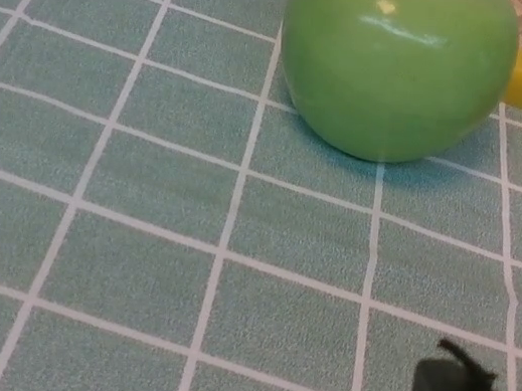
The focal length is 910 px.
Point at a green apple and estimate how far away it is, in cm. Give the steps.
Location: (401, 24)
Opposite edges: (282, 42), (518, 42)
Apparent span = 518 - 282 = 236 px
Physical span ≈ 7.7 cm
Depth = focal length * physical span / apparent span = 910 * 7.7 / 236 = 29.7 cm
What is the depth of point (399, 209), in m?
0.316
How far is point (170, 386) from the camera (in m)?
0.246
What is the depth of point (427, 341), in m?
0.280
